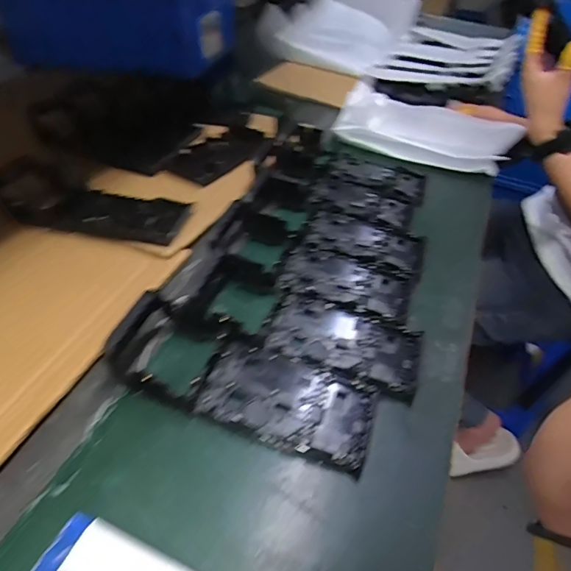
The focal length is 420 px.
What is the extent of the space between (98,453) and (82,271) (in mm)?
215

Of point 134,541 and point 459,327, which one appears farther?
point 459,327

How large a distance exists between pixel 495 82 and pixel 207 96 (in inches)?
26.97

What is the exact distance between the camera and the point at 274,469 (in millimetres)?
317

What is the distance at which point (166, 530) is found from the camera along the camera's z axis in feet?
0.907

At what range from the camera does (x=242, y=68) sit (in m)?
1.077

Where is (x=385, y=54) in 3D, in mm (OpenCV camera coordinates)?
(259, -596, 1083)

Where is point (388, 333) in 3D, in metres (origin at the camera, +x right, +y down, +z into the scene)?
(0.101, 0.047, 0.410)

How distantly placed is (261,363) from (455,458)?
86.6 centimetres

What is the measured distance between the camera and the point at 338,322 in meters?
0.414

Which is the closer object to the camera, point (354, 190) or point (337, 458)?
point (337, 458)

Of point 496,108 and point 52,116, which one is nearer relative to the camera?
point 52,116

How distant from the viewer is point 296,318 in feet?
1.341

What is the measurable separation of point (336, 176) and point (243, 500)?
450mm

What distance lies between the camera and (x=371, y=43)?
108.8cm

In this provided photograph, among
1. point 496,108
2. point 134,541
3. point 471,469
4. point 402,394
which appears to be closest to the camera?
point 134,541

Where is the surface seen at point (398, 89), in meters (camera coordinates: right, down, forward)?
(0.228, -0.396, 0.849)

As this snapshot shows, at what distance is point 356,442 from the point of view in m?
0.328

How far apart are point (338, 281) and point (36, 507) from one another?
1.056 feet

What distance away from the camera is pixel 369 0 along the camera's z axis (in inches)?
42.97

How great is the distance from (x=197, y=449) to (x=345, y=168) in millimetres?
459

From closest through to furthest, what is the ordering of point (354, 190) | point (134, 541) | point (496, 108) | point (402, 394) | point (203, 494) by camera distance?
point (134, 541) < point (203, 494) < point (402, 394) < point (354, 190) < point (496, 108)

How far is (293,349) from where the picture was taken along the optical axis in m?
0.382
